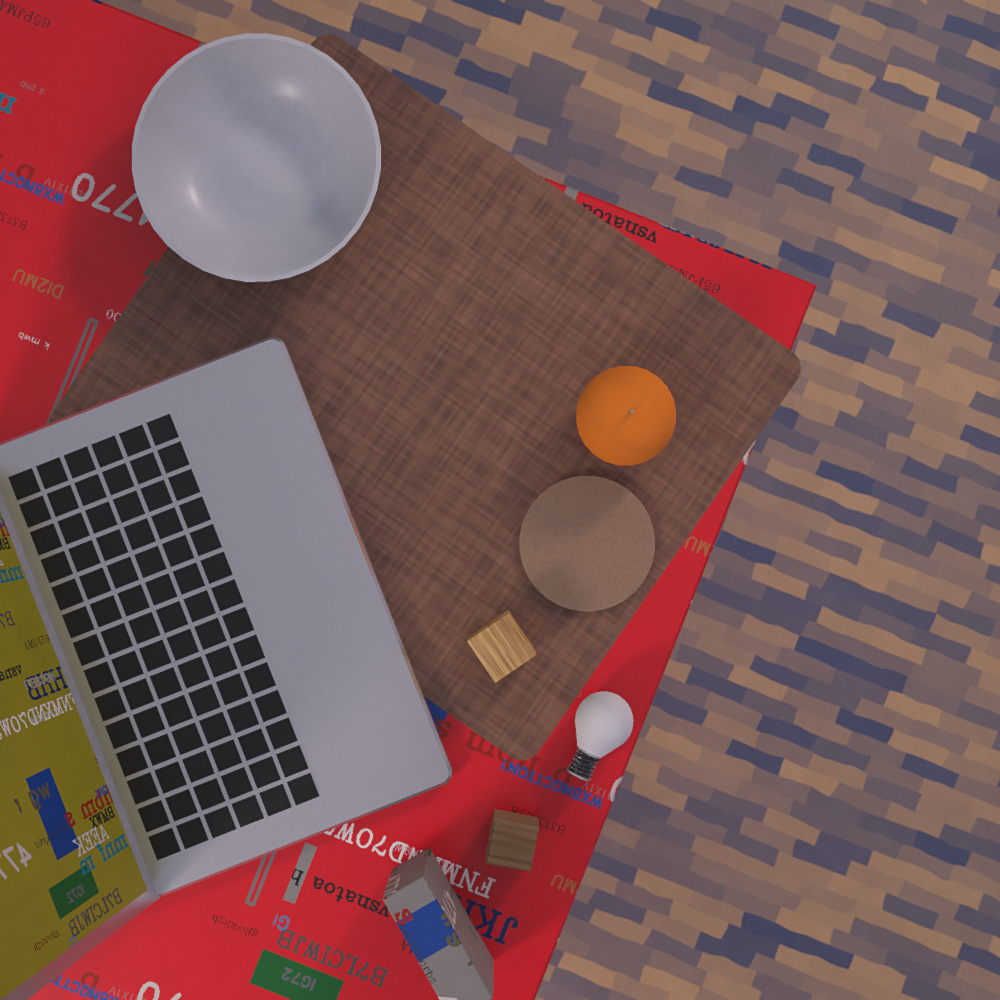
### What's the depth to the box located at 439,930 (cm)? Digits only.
79.5

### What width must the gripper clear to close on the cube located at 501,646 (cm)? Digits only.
3.1

